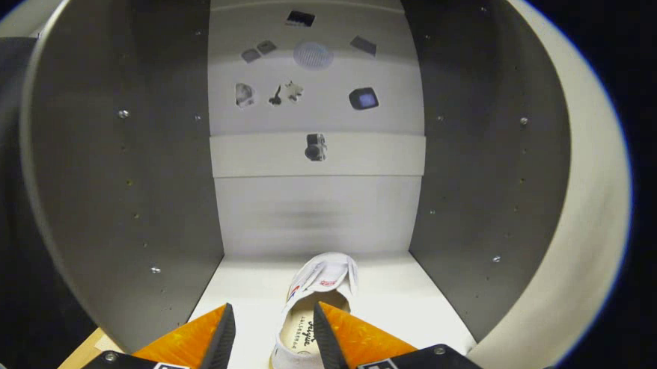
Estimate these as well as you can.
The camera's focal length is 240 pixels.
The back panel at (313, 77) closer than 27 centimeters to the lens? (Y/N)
N.
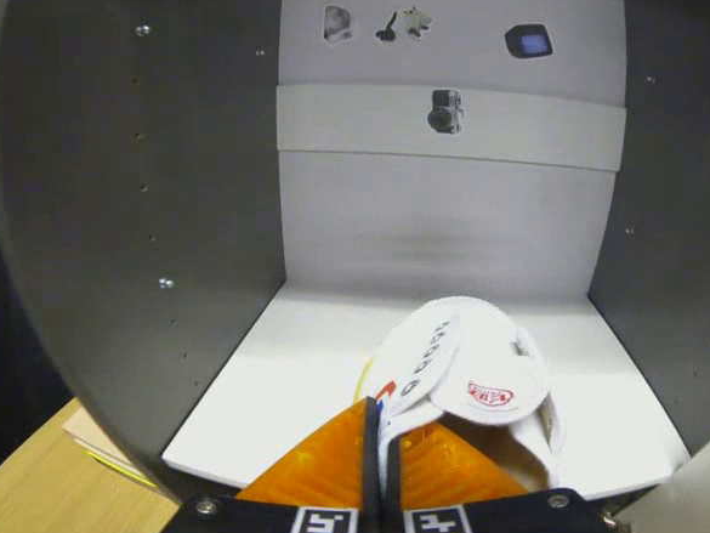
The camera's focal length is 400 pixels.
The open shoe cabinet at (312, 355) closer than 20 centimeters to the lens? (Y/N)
N.
